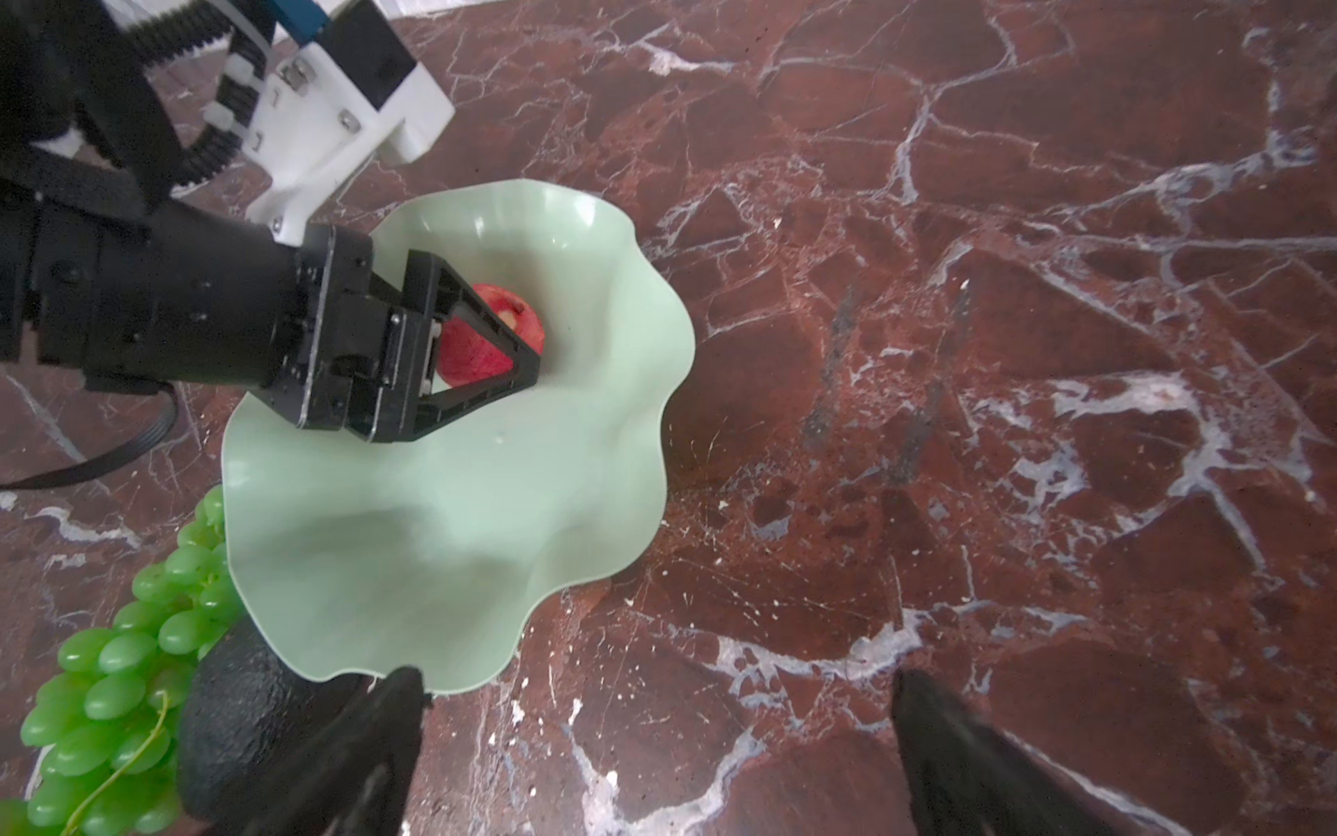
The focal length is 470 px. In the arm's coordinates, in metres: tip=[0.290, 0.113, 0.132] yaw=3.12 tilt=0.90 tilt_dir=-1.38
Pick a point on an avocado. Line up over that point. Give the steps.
Avocado: at (253, 712)
Where the gripper would land: (719, 659)
Offset right in the picture ≈ -0.186 m
Offset up in the picture ≈ -0.017 m
Picture right, in the arm's axes = (cos(yaw), sin(yaw)) = (cos(3.12), sin(3.12)) = (-1.000, 0.022)
Picture up, in the arm's axes = (-sin(yaw), cos(yaw)) = (-0.022, -1.000)
Move = offset right × picture right + offset up × picture up = -0.186 × (-1.000, 0.022) + (-0.017) × (-0.022, -1.000) = (0.186, 0.013) m
Goal = tip + move = (0.290, 0.113) + (0.186, 0.013) = (0.476, 0.126) m
Length of the move = √(0.186² + 0.013²) = 0.186 m
Lined up before the move (within 0.02 m)? 0.186 ≥ 0.02, so no
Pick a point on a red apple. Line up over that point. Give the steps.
Red apple: at (471, 361)
Where the gripper would land: (719, 659)
Offset right in the picture ≈ -0.109 m
Offset up in the picture ≈ 0.126 m
Picture right, in the arm's axes = (cos(yaw), sin(yaw)) = (cos(3.12), sin(3.12)) = (-1.000, 0.022)
Picture up, in the arm's axes = (-sin(yaw), cos(yaw)) = (-0.022, -1.000)
Move = offset right × picture right + offset up × picture up = -0.109 × (-1.000, 0.022) + 0.126 × (-0.022, -1.000) = (0.106, -0.128) m
Goal = tip + move = (0.290, 0.113) + (0.106, -0.128) = (0.396, -0.015) m
Length of the move = √(0.106² + (-0.128)²) = 0.166 m
Lined up before the move (within 0.02 m)? 0.166 ≥ 0.02, so no
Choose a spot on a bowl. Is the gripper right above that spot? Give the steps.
Bowl: at (401, 552)
Where the gripper would land: (719, 659)
Offset right in the picture ≈ -0.157 m
Offset up in the picture ≈ 0.046 m
Picture right, in the arm's axes = (cos(yaw), sin(yaw)) = (cos(3.12), sin(3.12)) = (-1.000, 0.022)
Picture up, in the arm's axes = (-sin(yaw), cos(yaw)) = (-0.022, -1.000)
Move = offset right × picture right + offset up × picture up = -0.157 × (-1.000, 0.022) + 0.046 × (-0.022, -1.000) = (0.156, -0.049) m
Goal = tip + move = (0.290, 0.113) + (0.156, -0.049) = (0.446, 0.064) m
Length of the move = √(0.156² + (-0.049)²) = 0.164 m
Lined up (within 0.02 m)? 0.164 ≥ 0.02, so no
